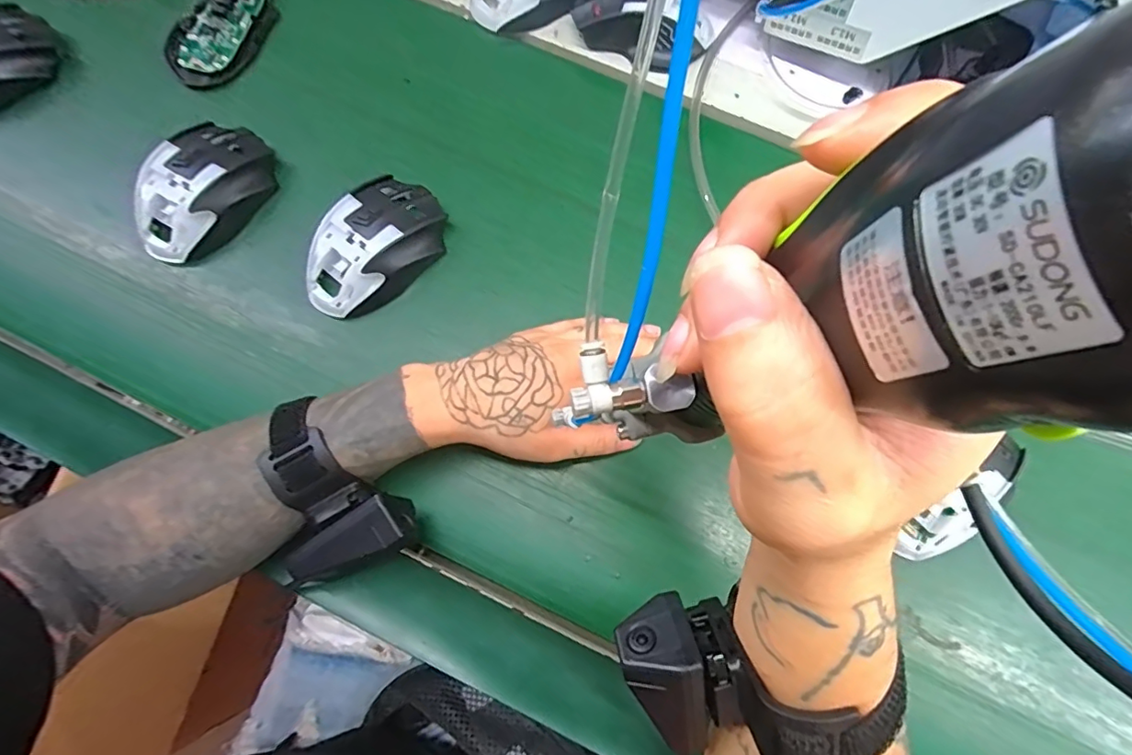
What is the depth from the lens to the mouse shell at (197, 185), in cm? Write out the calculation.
Edge pixels: (134, 187), (278, 187)
True size parallel to the image plane ≈ 11.0 cm
Size in pixels = 278 − 134 = 144 px
Focal length ≈ 540 px
Depth = focal length × true size / size in pixels = 540 × 11.0 / 144 = 41.2 cm
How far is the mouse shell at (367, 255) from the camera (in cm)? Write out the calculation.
Edge pixels: (310, 303), (430, 191)
True size parallel to the image plane ≈ 12.1 cm
Size in pixels = √((430 − 310)² + (303 − 191)²) = 164 px
Depth = focal length × true size / size in pixels = 540 × 12.1 / 164 = 39.8 cm
